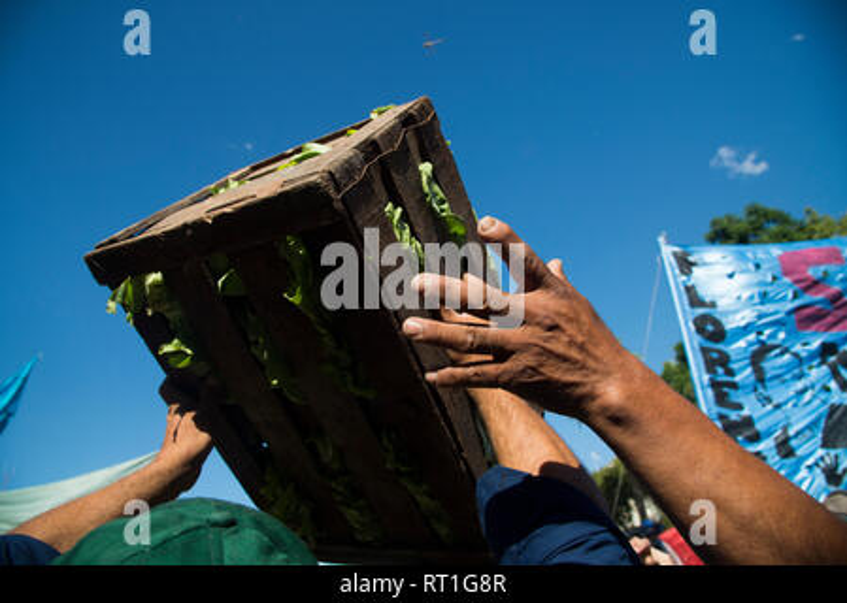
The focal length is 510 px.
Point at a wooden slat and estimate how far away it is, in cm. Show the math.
Pixel: (391, 336)
Endpoints: (353, 189), (474, 536)
Size in pixels = √((474 − 353)² + (536 − 189)²) = 367 px
Real size ≈ 36.6 cm
Distance from the camera = focal length × real size ÷ size in pixels = 510 × 36.6 ÷ 367 = 50.9 cm
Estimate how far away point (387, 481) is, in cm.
63.4
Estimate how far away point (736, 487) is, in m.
0.363
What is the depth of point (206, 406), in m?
0.646
